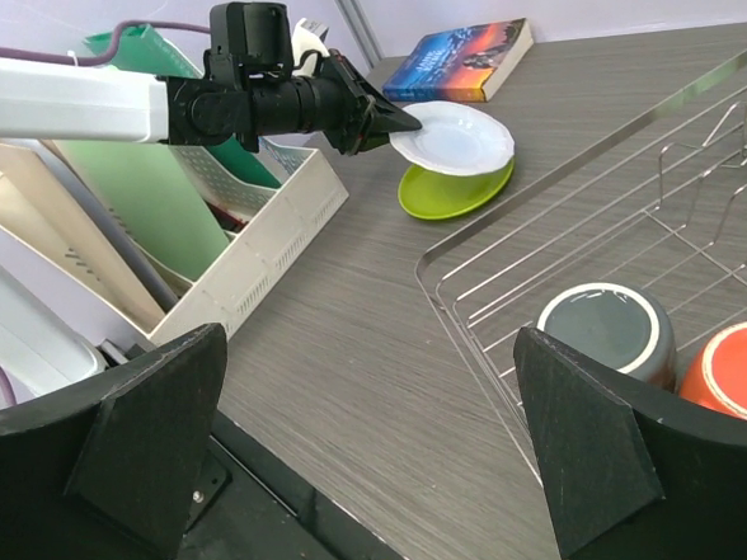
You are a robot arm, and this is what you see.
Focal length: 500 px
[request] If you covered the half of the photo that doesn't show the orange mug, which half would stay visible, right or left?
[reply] Right
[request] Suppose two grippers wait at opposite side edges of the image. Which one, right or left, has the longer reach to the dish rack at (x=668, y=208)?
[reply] Left
